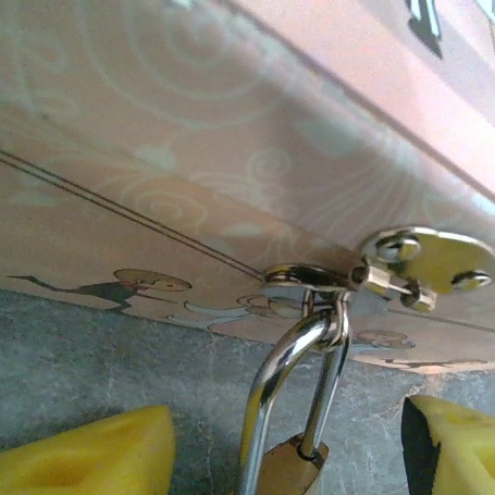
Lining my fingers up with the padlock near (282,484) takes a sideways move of 2 mm to the left.
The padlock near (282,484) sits 92 mm from the camera.
